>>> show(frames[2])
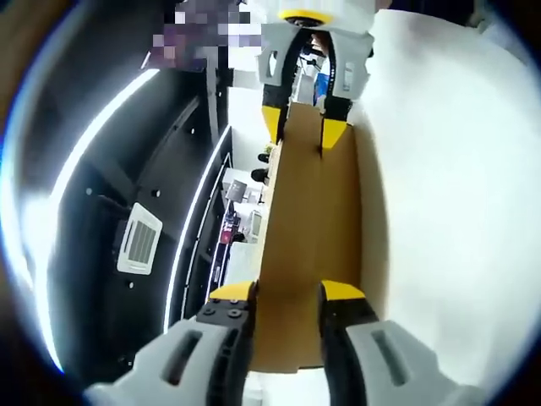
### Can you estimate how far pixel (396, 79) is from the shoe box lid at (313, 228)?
A straight line from the shoe box lid at (313, 228) to pixel (396, 79) would be 18 centimeters long.

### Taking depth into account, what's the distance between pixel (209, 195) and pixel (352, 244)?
The straight-line distance between pixel (209, 195) and pixel (352, 244) is 485 centimeters.

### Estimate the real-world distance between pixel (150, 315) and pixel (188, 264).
The distance of pixel (150, 315) from pixel (188, 264) is about 181 centimeters.

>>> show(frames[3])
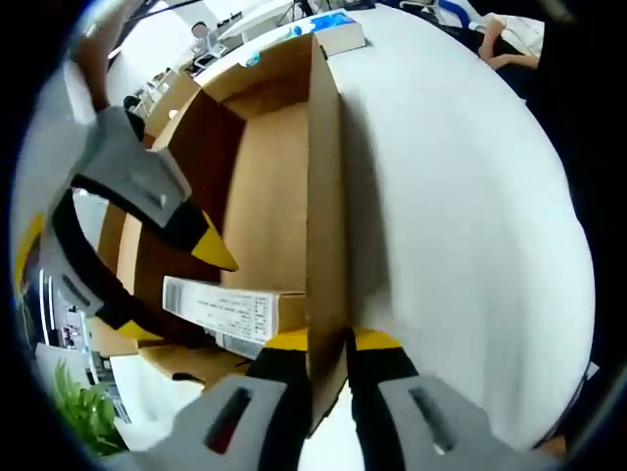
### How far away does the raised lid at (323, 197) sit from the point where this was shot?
The scene depth at the raised lid at (323, 197) is 11 centimeters.

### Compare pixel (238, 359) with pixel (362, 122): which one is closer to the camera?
Looking at pixel (238, 359) and pixel (362, 122), the camera sits closer to pixel (238, 359).

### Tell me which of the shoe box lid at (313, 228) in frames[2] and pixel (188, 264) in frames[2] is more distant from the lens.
Out of the shoe box lid at (313, 228) in frames[2] and pixel (188, 264) in frames[2], the one further from the camera is pixel (188, 264) in frames[2].

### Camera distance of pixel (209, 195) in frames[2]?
From the lens, pixel (209, 195) in frames[2] is about 453 centimeters away.

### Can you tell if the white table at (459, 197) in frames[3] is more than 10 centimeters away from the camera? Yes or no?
yes

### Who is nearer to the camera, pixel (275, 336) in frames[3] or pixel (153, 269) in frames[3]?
Between pixel (275, 336) in frames[3] and pixel (153, 269) in frames[3], the one that comes first in depth is pixel (275, 336) in frames[3].

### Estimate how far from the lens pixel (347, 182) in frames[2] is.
The z-distance from the camera to pixel (347, 182) in frames[2] is 18 centimeters.

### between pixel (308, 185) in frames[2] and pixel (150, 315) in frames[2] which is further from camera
Between pixel (150, 315) in frames[2] and pixel (308, 185) in frames[2], the one that lies farther from the camera is pixel (150, 315) in frames[2].

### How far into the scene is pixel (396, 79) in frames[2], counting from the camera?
Relative to the camera, pixel (396, 79) in frames[2] sits at a depth of 12 centimeters.

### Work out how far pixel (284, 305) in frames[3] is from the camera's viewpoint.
The scene depth at pixel (284, 305) in frames[3] is 11 centimeters.

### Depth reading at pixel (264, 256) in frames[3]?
Looking through the camera, pixel (264, 256) in frames[3] is about 19 centimeters away.

